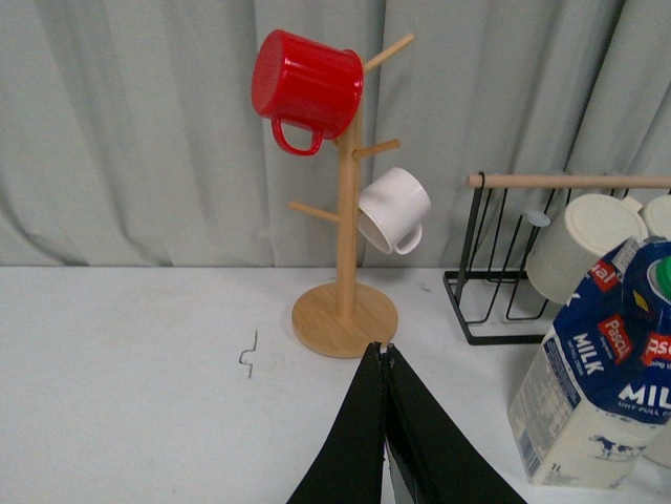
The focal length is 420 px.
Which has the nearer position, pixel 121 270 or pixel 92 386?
pixel 92 386

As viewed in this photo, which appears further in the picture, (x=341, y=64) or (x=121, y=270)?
(x=121, y=270)

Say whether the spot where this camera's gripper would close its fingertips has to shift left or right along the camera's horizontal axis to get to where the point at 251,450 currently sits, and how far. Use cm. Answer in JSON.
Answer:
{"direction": "left", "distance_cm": 8.3}

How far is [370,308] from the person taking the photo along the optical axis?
0.506 meters

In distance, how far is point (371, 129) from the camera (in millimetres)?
460

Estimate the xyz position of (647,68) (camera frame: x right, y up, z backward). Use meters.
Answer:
(0.320, 0.195, -0.426)

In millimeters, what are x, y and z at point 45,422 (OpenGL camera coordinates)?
(-269, -152, -385)

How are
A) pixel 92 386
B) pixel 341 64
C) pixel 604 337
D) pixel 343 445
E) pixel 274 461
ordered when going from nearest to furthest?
pixel 343 445
pixel 604 337
pixel 341 64
pixel 274 461
pixel 92 386

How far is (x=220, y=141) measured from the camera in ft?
1.525

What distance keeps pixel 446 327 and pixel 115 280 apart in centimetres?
44.0

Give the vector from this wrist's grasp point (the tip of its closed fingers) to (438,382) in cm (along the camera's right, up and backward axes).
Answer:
(9.7, -10.6, -32.8)

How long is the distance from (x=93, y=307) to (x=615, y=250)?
55.4cm

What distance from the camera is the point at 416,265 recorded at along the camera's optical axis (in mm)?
597

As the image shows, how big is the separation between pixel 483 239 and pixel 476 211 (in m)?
0.104

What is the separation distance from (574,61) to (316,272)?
0.386 metres

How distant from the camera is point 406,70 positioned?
1.365 ft

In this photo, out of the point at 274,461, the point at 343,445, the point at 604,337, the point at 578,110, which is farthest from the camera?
the point at 578,110

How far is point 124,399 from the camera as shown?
16.07 inches

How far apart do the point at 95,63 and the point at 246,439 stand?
39.5 cm

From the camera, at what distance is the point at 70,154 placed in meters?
0.466

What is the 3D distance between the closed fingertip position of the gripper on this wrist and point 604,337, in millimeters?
261

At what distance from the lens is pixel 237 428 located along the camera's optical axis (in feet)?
1.255

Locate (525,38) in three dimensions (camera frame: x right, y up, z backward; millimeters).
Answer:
(191, 221, -417)

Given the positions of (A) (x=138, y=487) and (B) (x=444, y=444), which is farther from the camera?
(A) (x=138, y=487)

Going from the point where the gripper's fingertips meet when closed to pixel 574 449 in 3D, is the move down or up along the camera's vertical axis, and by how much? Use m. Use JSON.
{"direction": "down", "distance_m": 0.116}

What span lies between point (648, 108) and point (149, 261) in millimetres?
641

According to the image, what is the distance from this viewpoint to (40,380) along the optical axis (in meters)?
0.425
